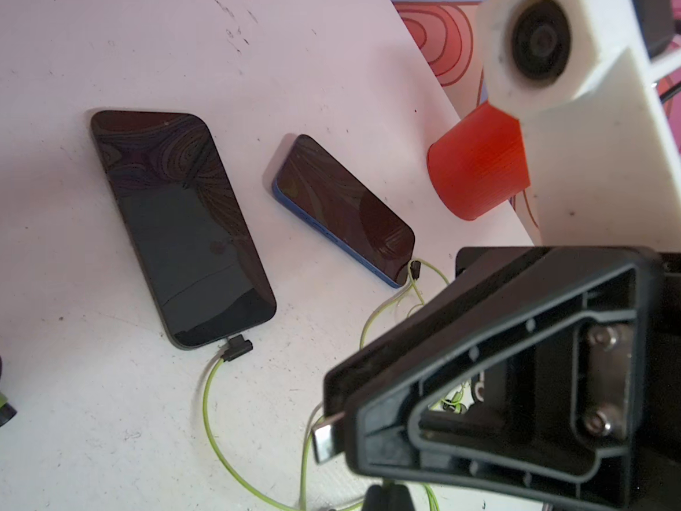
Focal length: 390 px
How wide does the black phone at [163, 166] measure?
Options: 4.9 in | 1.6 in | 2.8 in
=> 2.8 in
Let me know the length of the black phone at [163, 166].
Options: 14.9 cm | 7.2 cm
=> 14.9 cm
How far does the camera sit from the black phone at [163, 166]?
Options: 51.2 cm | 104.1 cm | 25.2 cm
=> 25.2 cm
